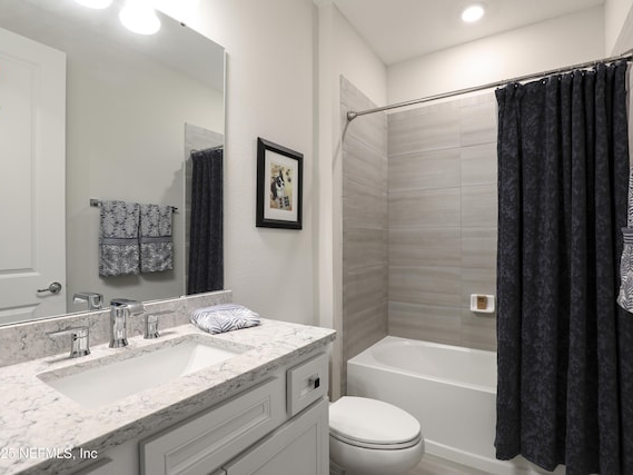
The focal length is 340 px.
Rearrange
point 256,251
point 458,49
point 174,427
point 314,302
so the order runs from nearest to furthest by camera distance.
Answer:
point 174,427, point 256,251, point 314,302, point 458,49

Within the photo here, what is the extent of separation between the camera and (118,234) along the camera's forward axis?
1182 mm

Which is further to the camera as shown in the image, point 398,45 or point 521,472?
point 398,45

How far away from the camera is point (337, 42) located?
2.18 meters

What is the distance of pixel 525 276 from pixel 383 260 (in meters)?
1.17

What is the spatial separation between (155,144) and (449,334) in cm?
232

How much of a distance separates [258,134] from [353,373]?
1608mm

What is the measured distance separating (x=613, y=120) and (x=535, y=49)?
3.49ft

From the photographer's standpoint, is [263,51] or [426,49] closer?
[263,51]

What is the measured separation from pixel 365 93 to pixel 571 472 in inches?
99.5

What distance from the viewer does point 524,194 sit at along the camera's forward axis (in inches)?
68.2

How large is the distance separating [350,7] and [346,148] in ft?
2.87

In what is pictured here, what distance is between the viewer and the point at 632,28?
1.49m

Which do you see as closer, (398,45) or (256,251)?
(256,251)

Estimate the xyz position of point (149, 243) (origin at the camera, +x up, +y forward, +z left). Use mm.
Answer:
(-21, 1295, 626)

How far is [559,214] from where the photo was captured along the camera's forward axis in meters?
1.63

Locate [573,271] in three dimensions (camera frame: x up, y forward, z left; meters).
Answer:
(-0.16, 1.54, -1.22)

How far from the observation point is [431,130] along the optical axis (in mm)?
2627

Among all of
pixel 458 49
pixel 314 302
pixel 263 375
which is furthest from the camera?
pixel 458 49

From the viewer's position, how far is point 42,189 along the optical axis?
1.00 meters

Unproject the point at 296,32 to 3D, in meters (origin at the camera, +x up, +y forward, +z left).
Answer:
(1.19, 1.97, 0.11)

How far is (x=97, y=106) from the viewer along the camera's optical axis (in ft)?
3.66

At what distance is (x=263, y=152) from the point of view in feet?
5.50
